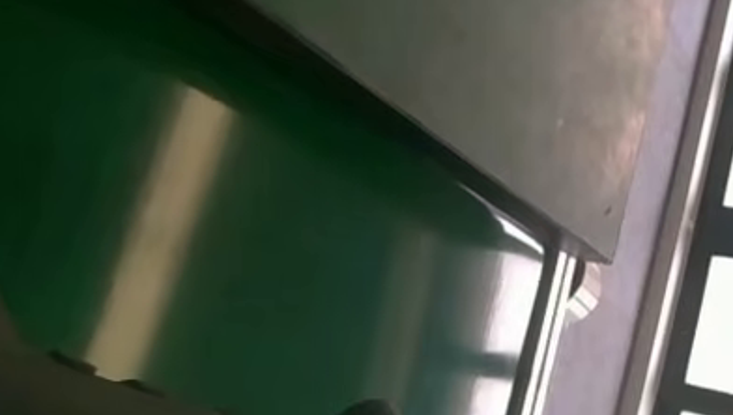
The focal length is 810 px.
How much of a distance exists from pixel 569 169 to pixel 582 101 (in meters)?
0.04

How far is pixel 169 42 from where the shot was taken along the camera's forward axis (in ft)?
0.91

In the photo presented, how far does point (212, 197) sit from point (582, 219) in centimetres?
24.5

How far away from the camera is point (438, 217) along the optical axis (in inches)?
15.42

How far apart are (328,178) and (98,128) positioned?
3.90 inches

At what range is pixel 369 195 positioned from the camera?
35.5cm

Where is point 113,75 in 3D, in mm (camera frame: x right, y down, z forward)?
(-76, -40, 265)

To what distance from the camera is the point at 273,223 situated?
318 mm

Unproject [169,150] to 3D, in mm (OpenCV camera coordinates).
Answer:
(-64, -18, 282)

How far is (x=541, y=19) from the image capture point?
0.41m

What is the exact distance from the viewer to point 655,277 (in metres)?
1.40

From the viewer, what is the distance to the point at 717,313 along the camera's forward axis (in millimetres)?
1531

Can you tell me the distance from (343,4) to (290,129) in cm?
5.1

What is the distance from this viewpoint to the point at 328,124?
1.091 ft

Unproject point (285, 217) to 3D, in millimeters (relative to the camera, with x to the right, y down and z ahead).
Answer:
(-30, 4, 322)

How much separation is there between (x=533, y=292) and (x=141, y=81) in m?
0.28

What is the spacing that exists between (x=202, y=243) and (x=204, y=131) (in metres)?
0.04

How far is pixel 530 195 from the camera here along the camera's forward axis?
41.4 centimetres
